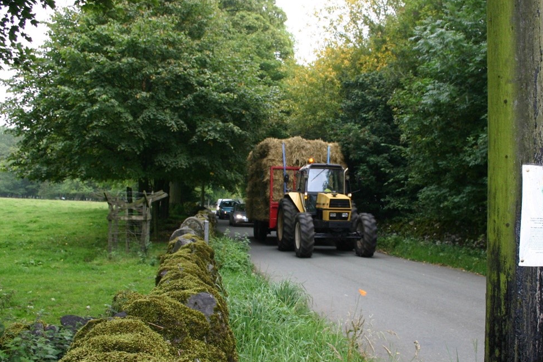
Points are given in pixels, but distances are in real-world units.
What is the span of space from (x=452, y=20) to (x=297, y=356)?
11445 mm

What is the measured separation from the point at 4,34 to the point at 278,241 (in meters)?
12.0

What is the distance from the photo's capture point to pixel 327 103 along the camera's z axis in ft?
83.0

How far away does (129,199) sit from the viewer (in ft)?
56.5

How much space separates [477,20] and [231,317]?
1012 centimetres

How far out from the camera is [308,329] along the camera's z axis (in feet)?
17.1

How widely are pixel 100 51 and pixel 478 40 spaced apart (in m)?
10.9

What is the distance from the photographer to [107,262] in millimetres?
12588

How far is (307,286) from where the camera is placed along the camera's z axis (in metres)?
9.71

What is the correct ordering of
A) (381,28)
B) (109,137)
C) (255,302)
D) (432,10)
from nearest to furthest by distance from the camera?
(255,302) → (109,137) → (432,10) → (381,28)

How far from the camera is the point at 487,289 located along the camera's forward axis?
237 centimetres

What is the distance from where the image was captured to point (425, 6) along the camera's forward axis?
19498 mm

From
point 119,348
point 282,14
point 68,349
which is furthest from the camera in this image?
point 282,14

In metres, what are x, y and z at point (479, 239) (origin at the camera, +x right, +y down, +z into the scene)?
(5.92, 1.65, 14.60)

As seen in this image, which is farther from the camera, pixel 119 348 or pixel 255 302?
pixel 255 302

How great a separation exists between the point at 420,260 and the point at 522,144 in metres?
13.4

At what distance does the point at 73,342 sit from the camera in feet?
8.97

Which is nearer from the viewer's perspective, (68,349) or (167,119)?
(68,349)

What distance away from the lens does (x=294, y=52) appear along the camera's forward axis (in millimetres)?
39482

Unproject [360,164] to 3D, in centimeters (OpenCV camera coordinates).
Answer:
(367, -70, 2157)

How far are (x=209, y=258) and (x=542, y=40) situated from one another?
4992mm

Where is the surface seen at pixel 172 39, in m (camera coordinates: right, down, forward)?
(-3.04, -4.37, 16.78)

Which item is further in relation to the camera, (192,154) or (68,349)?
(192,154)
